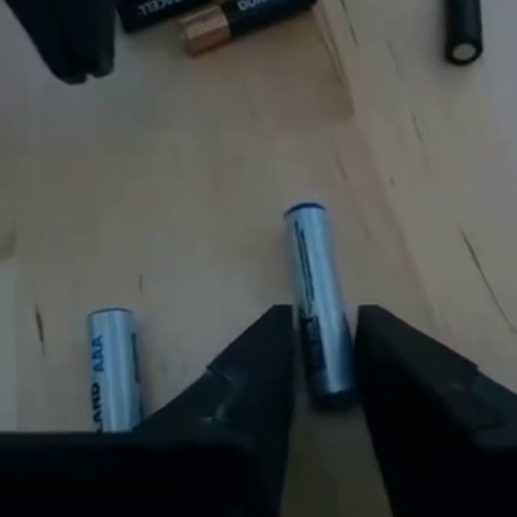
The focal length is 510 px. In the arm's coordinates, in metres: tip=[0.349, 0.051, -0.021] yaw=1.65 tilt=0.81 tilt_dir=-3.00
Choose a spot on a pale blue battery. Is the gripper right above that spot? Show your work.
Pale blue battery: pixel (317, 303)
Going straight down, the gripper lands at: (320, 326)
Offset right in the image ≈ -0.001 m
Offset up in the image ≈ 0.001 m
Image right, in the arm's axes = (cos(yaw), sin(yaw)) = (cos(1.65), sin(1.65)) = (-0.079, 0.997)
Image up, in the arm's axes = (-sin(yaw), cos(yaw)) = (-0.997, -0.079)
Move = offset right × image right + offset up × image up = -0.001 × (-0.079, 0.997) + 0.001 × (-0.997, -0.079) = (-0.001, -0.001) m
Target = tip + move = (0.349, 0.051) + (-0.001, -0.001) = (0.348, 0.050) m
Distance to move = √((-0.001)² + (-0.001)²) = 0.001 m
Lined up (within 0.02 m)? 0.001 < 0.02, so yes
